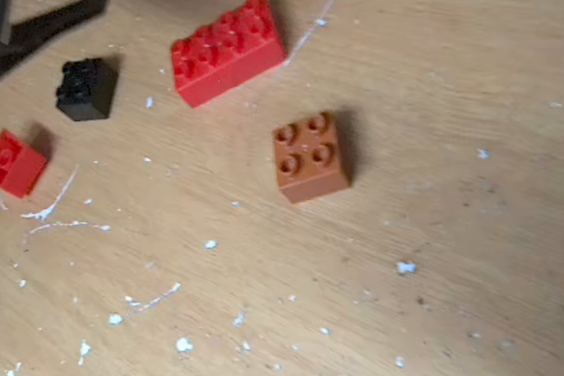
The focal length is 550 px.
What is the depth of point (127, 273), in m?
0.323
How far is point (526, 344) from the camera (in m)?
0.217
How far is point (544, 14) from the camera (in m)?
0.248
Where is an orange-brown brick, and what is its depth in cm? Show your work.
Position in the image: (310, 167)
Opposite edges: (297, 121), (319, 195)
Size in pixels = √((319 - 297)² + (195 - 121)²) = 77 px
Actual size ≈ 3.5 cm
Depth = focal length · actual size / size in pixels = 550 · 3.5 / 77 = 25.0 cm
